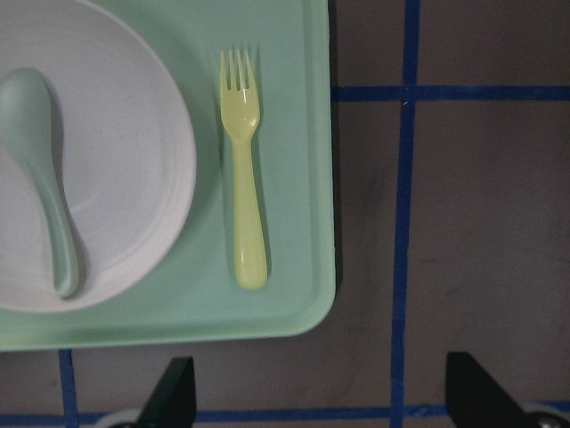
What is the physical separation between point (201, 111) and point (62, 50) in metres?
0.092

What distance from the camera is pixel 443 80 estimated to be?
27.5 cm

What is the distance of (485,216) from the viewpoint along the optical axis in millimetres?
291

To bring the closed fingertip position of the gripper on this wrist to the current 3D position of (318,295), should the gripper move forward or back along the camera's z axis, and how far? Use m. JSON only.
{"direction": "forward", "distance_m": 0.128}

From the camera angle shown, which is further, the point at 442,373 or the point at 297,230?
the point at 442,373

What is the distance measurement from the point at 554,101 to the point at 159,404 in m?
0.301

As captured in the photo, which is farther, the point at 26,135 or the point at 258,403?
the point at 258,403

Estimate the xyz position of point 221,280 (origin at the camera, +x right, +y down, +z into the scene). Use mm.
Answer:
(-45, 45, 289)

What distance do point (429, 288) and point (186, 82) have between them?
0.722 feet

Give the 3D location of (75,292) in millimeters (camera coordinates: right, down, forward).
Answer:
(-144, 52, 283)

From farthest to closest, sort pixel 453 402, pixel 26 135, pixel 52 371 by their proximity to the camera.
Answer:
1. pixel 52 371
2. pixel 26 135
3. pixel 453 402

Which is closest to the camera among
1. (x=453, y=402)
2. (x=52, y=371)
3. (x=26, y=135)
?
(x=453, y=402)

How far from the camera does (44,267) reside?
0.284 m

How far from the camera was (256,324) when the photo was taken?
292mm

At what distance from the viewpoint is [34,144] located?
26.0 cm

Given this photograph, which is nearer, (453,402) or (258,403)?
(453,402)

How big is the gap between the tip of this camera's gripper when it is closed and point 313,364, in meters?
0.152

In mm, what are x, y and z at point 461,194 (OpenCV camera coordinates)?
(122, -14, 288)

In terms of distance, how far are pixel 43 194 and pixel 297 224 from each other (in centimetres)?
17.1

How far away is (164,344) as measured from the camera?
0.977 feet

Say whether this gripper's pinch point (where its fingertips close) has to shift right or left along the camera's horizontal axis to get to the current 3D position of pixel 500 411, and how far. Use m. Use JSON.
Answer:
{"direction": "right", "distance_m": 0.045}

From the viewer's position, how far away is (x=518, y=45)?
10.73 inches

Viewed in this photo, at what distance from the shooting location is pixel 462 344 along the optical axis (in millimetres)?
305

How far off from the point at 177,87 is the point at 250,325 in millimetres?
165

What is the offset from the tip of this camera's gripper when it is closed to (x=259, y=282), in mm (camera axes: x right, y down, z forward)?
(-31, -12, 126)

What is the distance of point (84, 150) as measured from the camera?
26.8 cm
